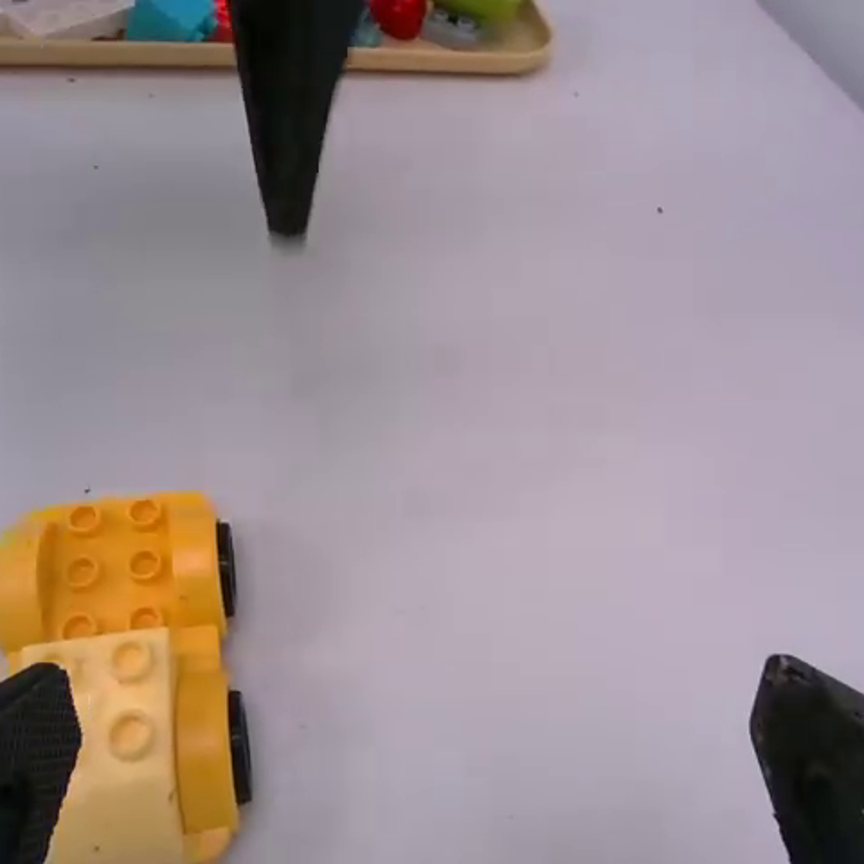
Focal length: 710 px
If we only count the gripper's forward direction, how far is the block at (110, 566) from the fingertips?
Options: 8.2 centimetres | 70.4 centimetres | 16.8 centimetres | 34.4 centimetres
8.2 centimetres
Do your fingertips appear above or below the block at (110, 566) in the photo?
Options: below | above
below
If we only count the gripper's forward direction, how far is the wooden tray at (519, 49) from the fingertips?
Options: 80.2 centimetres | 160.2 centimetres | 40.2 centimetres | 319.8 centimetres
40.2 centimetres
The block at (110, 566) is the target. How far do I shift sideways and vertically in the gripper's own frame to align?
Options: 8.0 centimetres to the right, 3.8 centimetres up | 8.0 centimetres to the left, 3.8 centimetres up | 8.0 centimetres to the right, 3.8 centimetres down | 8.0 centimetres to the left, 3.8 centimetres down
8.0 centimetres to the left, 3.8 centimetres down
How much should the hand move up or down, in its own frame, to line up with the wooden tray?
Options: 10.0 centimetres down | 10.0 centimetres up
10.0 centimetres up
